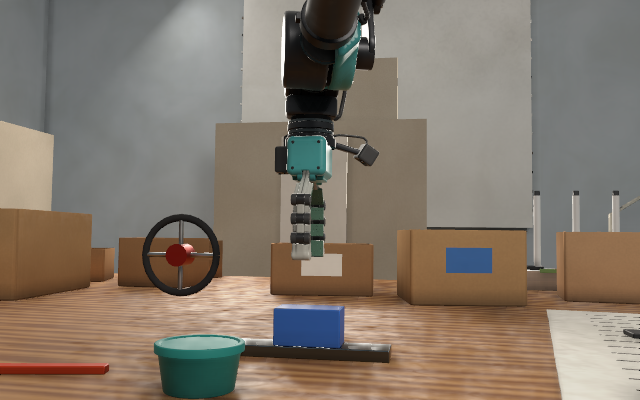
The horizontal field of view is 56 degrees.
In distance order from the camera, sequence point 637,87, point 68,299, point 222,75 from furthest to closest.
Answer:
point 222,75 > point 637,87 > point 68,299

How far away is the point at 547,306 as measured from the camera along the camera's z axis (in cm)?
142.4

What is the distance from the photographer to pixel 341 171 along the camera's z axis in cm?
266.1

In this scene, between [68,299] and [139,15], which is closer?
[68,299]

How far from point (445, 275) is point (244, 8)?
222.5cm

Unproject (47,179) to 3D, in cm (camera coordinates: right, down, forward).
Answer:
(-123.3, -9.3, 270.1)

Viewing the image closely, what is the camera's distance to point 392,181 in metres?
2.632

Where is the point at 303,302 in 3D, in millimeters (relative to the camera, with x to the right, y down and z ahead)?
(-40, 249, 1453)

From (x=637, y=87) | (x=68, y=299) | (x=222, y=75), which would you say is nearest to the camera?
(x=68, y=299)

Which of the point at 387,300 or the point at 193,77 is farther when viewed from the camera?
the point at 193,77

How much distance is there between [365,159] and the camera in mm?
814

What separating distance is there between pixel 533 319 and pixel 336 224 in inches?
59.19

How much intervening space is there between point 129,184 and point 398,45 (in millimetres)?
1620

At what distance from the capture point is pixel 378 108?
8.966ft

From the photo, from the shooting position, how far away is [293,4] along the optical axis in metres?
3.113

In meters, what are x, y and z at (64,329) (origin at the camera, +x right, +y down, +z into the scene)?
(-0.433, 0.219, 1.011)

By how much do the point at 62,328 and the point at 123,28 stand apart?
2679 millimetres

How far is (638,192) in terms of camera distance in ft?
9.291

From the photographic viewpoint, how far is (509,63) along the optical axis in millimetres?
2910

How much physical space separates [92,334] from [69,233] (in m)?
0.787

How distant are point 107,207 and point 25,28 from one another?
41.57 inches

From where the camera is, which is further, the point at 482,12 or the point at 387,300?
the point at 482,12

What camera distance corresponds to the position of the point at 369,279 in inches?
63.23
